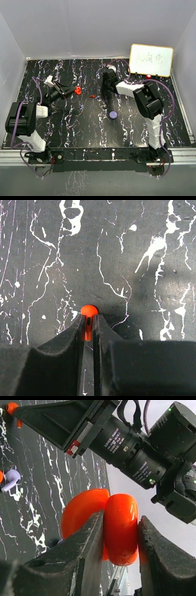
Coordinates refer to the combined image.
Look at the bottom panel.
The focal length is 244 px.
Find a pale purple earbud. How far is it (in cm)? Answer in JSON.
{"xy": [11, 479], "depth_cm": 28.9}
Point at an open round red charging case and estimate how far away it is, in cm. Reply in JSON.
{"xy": [120, 525], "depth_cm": 13.5}
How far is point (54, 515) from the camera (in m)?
0.405
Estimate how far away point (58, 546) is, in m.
0.094
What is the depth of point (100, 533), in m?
0.126
